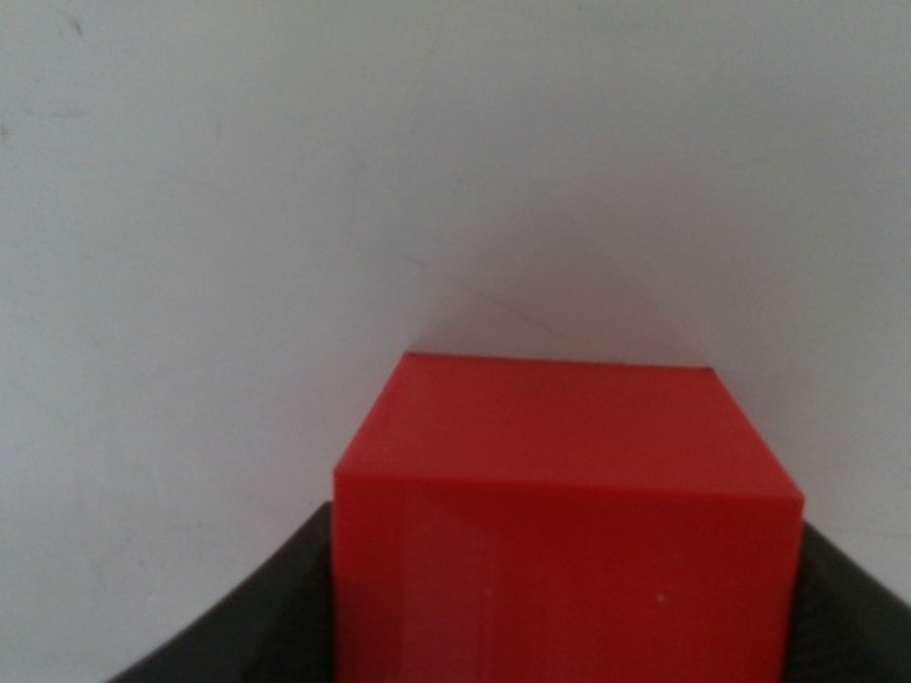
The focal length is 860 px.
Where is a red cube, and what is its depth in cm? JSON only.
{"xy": [570, 501], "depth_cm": 9.2}
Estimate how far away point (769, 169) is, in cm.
13.3
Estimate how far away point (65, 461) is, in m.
0.14
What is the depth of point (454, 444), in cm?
10.1
